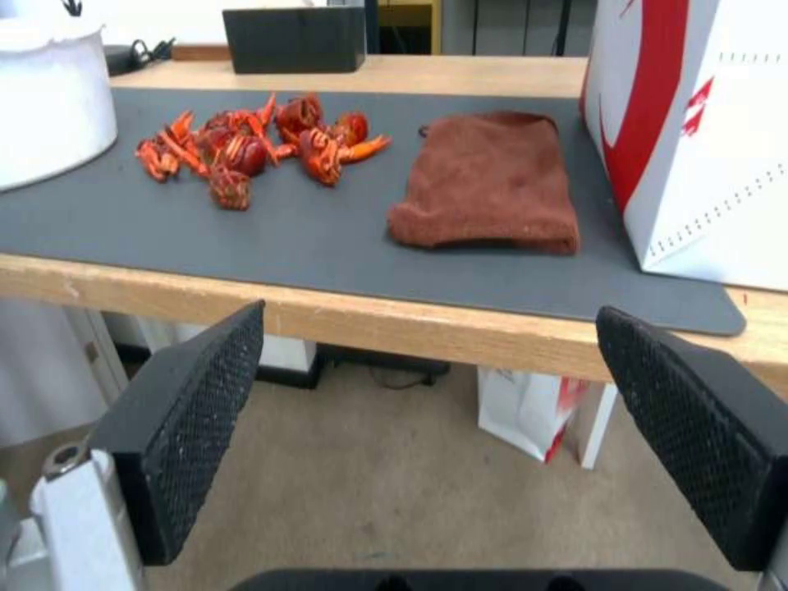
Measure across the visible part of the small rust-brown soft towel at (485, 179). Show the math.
True size ~ 12.6 cm
Edges: (410, 176), (567, 184)
Apparent size = sqrt((567 - 410)**2 + (184 - 176)**2) = 157 px
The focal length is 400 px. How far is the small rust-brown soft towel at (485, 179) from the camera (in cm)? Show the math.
Depth = focal length * true size / apparent size = 400 * 12.6 / 157 = 32.1 cm
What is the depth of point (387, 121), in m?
0.492
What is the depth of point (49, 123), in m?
0.383
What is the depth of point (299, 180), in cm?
37.6
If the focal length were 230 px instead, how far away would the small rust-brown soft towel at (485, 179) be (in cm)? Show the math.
Depth = focal length * true size / apparent size = 230 * 12.6 / 157 = 18.5 cm
